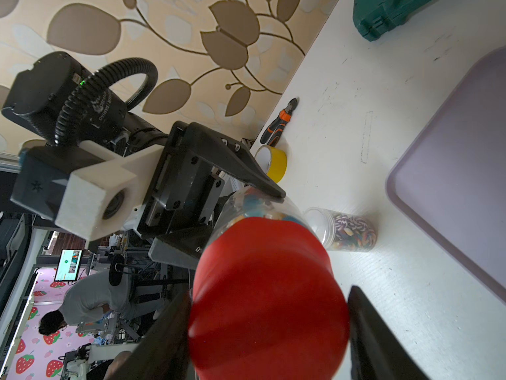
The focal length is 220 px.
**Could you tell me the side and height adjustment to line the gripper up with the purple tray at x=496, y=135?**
Right: 26.8 cm; up: 1.4 cm.

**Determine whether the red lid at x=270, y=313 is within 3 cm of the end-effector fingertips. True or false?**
True.

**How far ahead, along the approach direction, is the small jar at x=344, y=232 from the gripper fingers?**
18.3 cm.

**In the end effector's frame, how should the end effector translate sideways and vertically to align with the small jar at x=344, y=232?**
Right: 11.5 cm; down: 11.3 cm.

